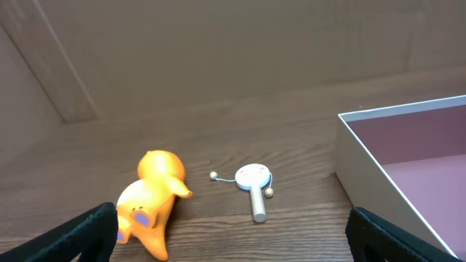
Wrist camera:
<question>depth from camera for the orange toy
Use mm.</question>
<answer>around 243mm</answer>
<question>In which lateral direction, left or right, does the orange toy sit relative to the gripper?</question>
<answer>left</answer>
